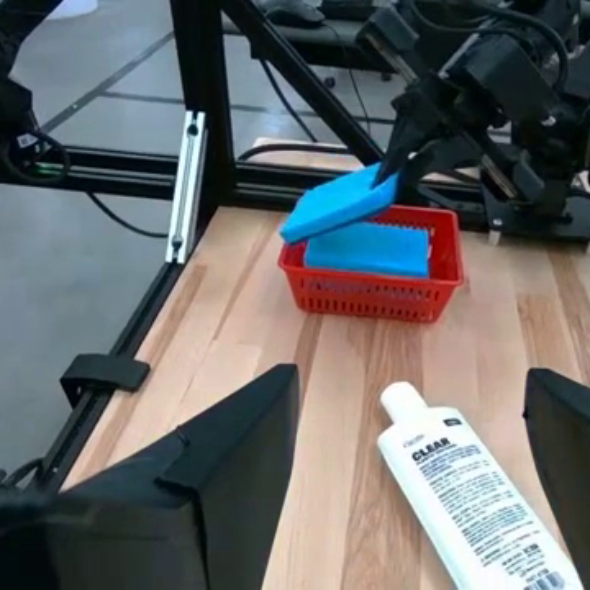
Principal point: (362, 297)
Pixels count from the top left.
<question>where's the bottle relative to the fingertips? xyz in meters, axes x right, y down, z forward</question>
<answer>(0.064, 0.118, 0.187)</answer>
